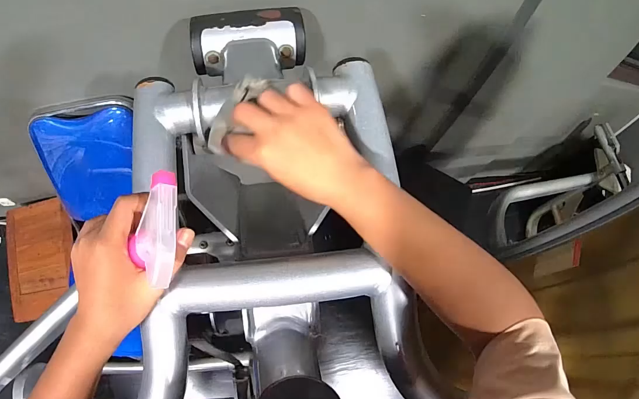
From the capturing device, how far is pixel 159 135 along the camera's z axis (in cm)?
36.3

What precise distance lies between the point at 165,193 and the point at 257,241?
568 mm

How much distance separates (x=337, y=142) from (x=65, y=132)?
2.229ft

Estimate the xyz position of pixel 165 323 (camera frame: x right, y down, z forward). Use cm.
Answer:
(-14.8, 12.6, 31.9)

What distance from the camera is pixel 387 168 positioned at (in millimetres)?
392

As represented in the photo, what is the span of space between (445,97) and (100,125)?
0.871 metres

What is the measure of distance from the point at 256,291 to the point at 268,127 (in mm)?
158

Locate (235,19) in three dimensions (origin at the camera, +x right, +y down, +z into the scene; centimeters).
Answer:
(-11.8, -27.1, 48.1)

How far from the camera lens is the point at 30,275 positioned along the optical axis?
954 mm

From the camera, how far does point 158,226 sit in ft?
0.781

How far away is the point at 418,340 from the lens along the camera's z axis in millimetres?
353

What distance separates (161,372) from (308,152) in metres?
0.266

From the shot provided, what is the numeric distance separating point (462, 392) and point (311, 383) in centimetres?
19.3

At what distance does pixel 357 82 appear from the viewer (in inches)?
15.77

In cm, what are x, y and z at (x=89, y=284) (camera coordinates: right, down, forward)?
(-18.4, 7.3, 24.4)

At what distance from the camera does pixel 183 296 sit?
32.5 cm

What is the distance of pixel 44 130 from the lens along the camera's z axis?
64.2 cm

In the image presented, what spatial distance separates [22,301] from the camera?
3.046 feet
